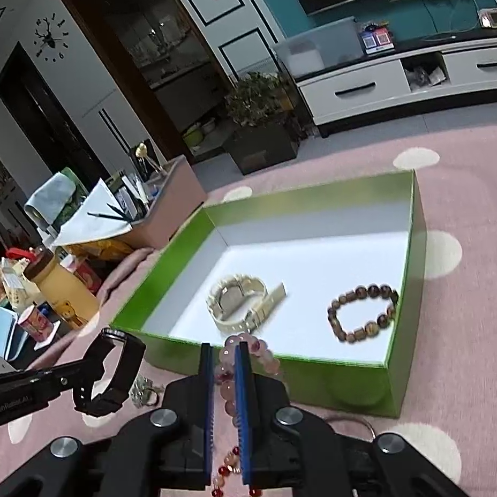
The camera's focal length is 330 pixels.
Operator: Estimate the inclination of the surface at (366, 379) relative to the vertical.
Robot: 0 degrees
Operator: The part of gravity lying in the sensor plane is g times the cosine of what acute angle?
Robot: 31 degrees
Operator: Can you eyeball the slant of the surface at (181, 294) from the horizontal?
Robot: 87 degrees
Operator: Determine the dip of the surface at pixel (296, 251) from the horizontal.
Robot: 1 degree
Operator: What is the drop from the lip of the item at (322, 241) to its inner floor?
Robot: 2.9 in
